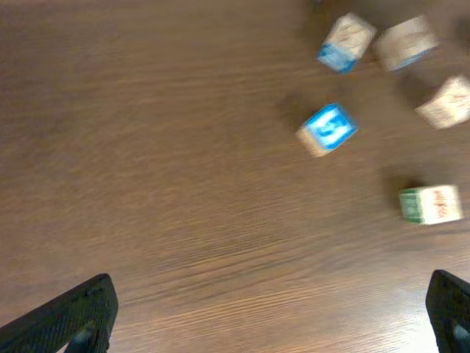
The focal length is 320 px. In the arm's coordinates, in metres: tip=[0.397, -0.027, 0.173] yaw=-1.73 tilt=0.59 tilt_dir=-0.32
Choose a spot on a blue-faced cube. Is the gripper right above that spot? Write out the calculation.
Blue-faced cube: pixel (328, 127)
Going straight down, the gripper lands at: (249, 243)
Error right in the image ≈ 0.061 m
Error up in the image ≈ 0.095 m
Image right, in the arm's axes = (cos(yaw), sin(yaw)) = (cos(-1.73), sin(-1.73)) = (-0.159, -0.987)
Image up, in the arm's axes = (-sin(yaw), cos(yaw)) = (0.987, -0.159)
Move = error right × image right + error up × image up = 0.061 × (-0.159, -0.987) + 0.095 × (0.987, -0.159) = (0.084, -0.075) m
Goal = tip + move = (0.397, -0.027) + (0.084, -0.075) = (0.481, -0.102) m
Distance to move = √(0.084² + (-0.075)²) = 0.113 m
Lined up (within 0.02 m)? 0.113 ≥ 0.02, so no
